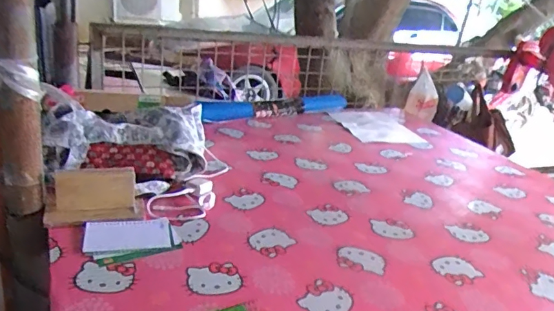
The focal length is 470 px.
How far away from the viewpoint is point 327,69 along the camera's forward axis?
5.416 feet

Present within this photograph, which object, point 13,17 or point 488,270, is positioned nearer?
point 13,17

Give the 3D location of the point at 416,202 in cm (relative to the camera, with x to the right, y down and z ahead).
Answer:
(30.3, 10.2, 101.5)

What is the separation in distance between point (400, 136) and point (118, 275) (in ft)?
3.338

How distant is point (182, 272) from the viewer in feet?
2.257

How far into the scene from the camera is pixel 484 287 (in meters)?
0.741

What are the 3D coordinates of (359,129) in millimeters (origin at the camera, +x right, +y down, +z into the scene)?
(261, -83, 1475)

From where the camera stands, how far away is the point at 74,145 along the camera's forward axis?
892 millimetres

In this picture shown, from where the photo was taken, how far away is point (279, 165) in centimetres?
112.3

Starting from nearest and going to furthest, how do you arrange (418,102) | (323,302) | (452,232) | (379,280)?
(323,302)
(379,280)
(452,232)
(418,102)

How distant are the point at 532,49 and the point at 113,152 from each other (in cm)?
167.5

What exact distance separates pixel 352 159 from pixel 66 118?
671mm

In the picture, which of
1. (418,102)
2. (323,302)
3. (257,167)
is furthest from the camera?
(418,102)

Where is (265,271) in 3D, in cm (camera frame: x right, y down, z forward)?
(-1.7, 17.6, 70.9)

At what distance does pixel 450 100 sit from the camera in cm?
186.6

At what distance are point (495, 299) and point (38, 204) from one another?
2.450ft

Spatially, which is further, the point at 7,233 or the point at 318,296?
the point at 7,233

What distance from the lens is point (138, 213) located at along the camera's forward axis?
0.801 metres

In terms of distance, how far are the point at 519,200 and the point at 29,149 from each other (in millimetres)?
1020

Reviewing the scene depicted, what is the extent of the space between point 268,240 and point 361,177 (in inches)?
15.05

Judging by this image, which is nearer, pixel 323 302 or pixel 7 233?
pixel 323 302

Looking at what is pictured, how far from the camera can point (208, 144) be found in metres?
1.153

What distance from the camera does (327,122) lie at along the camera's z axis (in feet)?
4.997
